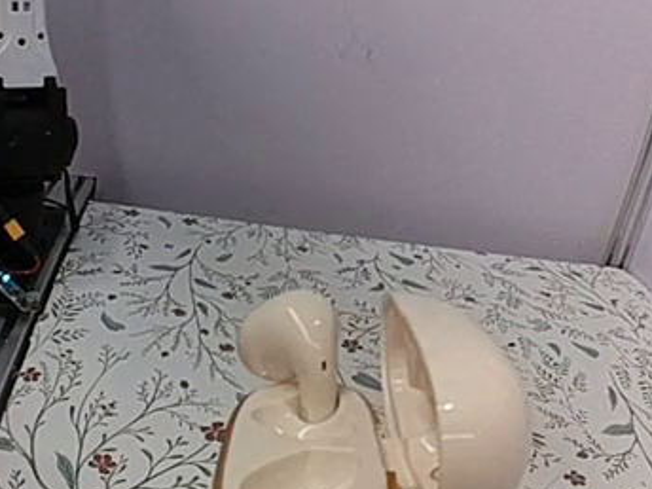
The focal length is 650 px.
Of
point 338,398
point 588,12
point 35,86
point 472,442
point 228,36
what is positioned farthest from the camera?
point 588,12

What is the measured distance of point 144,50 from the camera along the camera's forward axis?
674mm

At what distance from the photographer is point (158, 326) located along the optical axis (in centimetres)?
48.5

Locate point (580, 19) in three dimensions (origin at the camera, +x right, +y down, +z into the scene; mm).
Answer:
(328, -280, 745)

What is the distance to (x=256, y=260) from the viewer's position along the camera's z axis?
631 mm

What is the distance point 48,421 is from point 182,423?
0.08 metres

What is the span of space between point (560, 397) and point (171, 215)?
0.43 meters

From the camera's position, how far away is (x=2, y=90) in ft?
1.41

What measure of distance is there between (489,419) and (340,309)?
19.89 inches

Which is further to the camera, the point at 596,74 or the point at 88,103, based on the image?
the point at 596,74

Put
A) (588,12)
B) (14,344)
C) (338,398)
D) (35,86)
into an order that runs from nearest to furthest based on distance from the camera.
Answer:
(338,398) → (14,344) → (35,86) → (588,12)

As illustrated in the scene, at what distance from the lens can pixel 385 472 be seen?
8.0cm

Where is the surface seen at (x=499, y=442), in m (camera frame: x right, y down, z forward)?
(0.021, 0.024, 0.073)

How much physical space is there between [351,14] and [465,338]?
675 mm

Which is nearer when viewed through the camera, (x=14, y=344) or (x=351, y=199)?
(x=14, y=344)

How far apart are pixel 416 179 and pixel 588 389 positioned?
35.9 centimetres

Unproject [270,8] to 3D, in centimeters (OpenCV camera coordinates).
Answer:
(-6.1, -26.0, 68.0)

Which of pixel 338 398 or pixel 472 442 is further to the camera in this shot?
pixel 338 398

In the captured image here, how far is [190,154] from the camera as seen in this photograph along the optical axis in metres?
0.73

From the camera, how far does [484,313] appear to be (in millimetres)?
629

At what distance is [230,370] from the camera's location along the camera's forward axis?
45.8cm

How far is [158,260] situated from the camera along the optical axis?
1.919 feet
